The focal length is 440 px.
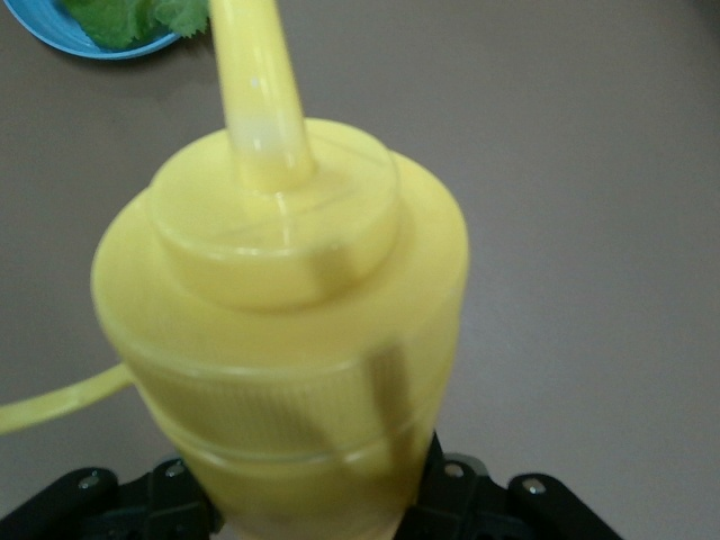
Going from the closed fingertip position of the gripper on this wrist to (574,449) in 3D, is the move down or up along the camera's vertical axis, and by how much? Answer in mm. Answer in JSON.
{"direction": "down", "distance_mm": 84}

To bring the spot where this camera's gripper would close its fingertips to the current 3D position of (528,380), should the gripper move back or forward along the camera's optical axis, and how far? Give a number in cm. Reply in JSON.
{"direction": "forward", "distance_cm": 18.9}

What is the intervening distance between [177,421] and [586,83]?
40.5 centimetres

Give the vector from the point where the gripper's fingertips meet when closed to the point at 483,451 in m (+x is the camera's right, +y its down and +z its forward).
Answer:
(0.109, 0.086, 0.188)

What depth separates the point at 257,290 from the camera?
0.251ft

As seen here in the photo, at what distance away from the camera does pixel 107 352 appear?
36.8 cm

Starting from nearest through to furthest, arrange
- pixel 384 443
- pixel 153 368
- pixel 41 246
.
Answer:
pixel 153 368
pixel 384 443
pixel 41 246

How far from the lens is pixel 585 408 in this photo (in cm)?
35.0

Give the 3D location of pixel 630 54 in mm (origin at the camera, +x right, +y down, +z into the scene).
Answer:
(226, -183, 364)

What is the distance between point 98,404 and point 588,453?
0.408 meters

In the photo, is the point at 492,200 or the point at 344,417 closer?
the point at 344,417

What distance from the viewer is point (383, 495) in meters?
0.104

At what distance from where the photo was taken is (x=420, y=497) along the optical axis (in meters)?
0.103

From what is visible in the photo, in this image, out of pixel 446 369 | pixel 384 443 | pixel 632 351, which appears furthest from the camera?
pixel 632 351

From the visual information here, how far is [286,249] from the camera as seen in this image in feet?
0.244

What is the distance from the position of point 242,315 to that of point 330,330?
0.052ft

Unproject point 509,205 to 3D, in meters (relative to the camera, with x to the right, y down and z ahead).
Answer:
(0.121, -0.055, 0.361)

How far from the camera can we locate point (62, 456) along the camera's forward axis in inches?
14.36

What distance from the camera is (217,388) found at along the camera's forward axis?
0.074m

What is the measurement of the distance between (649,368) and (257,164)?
383 millimetres

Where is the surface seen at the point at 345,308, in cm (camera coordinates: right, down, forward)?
(-0.3, 0.7, 8.1)

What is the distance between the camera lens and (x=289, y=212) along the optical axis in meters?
0.078

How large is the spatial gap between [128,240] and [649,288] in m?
0.388

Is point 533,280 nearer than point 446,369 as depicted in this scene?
No

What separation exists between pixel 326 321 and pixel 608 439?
36.1 centimetres

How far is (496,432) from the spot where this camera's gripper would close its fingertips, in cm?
23.4

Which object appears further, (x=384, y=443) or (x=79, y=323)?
(x=79, y=323)
